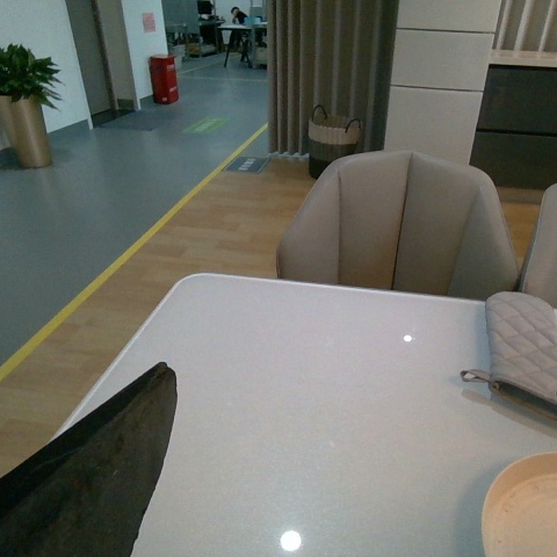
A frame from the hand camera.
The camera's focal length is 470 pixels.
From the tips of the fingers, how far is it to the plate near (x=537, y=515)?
Distance is 43.0cm.
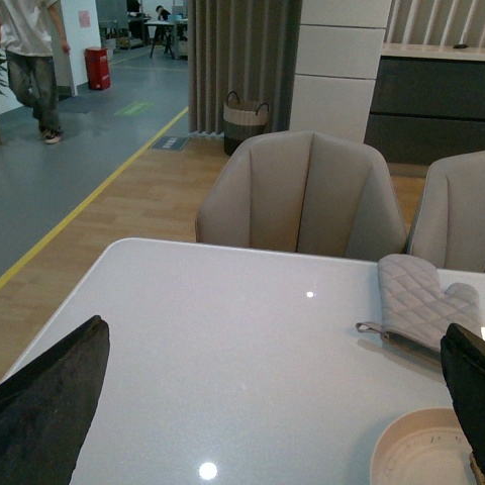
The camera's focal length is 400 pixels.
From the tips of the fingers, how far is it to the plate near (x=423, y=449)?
Distance is 43.0cm.
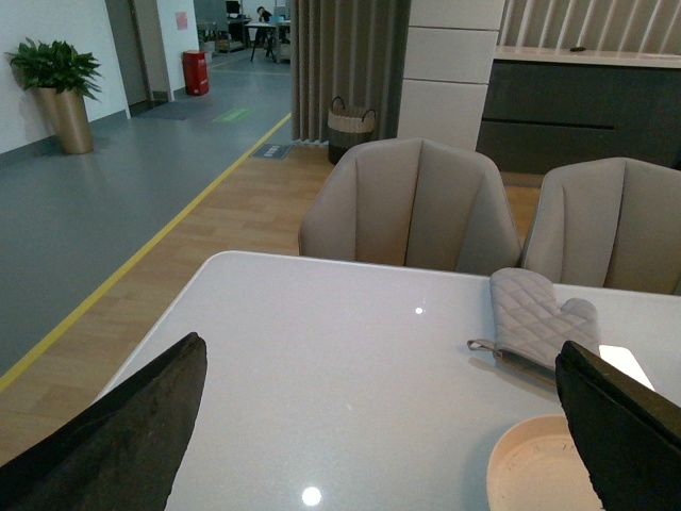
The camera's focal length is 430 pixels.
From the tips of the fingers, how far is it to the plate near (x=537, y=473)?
Distance is 43.0cm.
